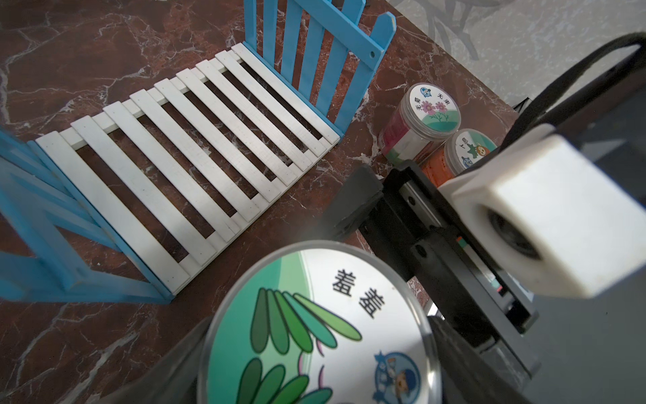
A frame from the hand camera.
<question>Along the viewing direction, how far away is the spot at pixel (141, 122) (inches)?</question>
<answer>11.2 inches</answer>
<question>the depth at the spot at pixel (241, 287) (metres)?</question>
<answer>0.084 metres</answer>
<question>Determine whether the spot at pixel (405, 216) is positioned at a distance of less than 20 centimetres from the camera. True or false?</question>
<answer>true</answer>
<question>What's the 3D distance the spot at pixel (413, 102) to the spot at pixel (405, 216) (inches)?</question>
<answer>8.5 inches</answer>
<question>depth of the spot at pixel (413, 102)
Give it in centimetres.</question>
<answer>30.2 centimetres</answer>
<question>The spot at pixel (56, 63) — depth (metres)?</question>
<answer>0.288 metres</answer>
